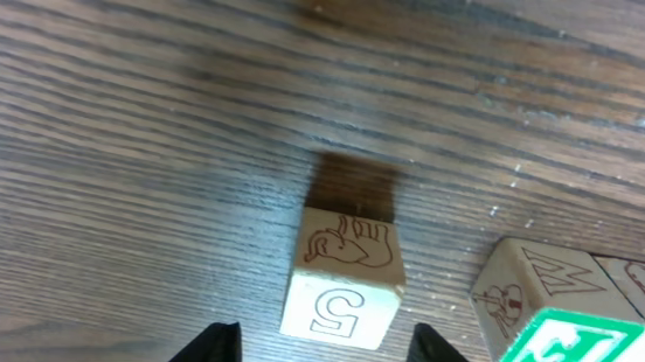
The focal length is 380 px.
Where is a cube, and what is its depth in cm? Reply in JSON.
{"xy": [347, 282], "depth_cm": 9.8}
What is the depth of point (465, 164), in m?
0.11
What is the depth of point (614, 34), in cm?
8.8
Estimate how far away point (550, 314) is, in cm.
9.9
